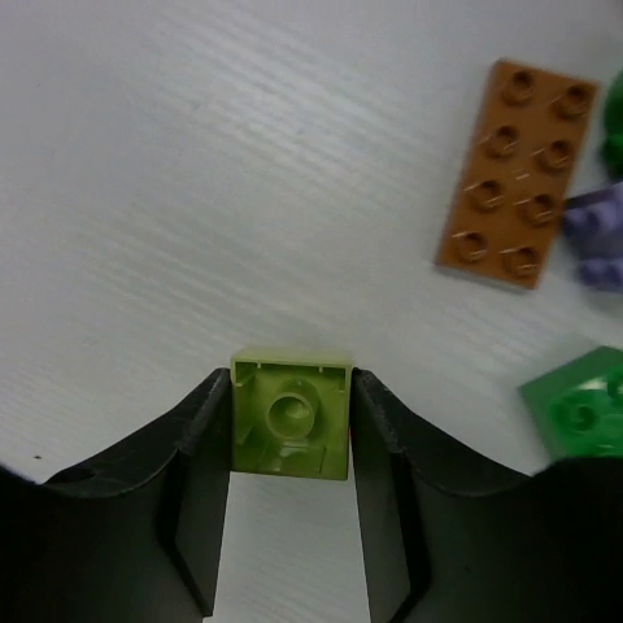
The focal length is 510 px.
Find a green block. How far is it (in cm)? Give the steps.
Pixel: (291, 395)
Endpoints: (286, 474), (292, 350)
Size in pixels = sqrt((292 - 286)^2 + (474 - 350)^2) = 124 px
Actual size: about 3.3 cm
Distance = focal length * actual size / size in pixels = 510 * 3.3 / 124 = 13.6 cm
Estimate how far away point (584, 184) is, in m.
0.158
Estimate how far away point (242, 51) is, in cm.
16.2
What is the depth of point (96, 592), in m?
0.055
